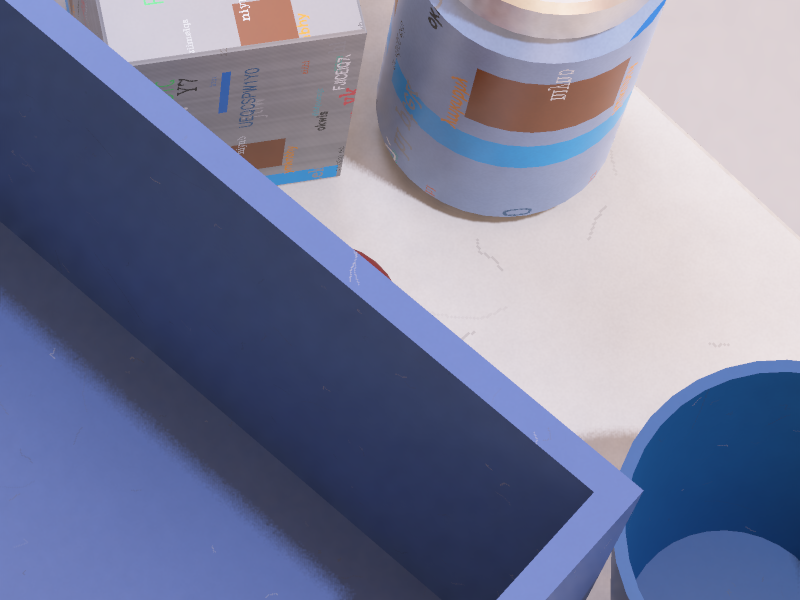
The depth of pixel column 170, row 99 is 23 inches.
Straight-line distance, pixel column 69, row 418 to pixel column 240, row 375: 2 inches.
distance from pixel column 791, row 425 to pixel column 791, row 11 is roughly 38 inches
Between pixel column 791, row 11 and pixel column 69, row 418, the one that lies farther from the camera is pixel column 791, row 11.
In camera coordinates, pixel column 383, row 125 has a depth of 28 inches.
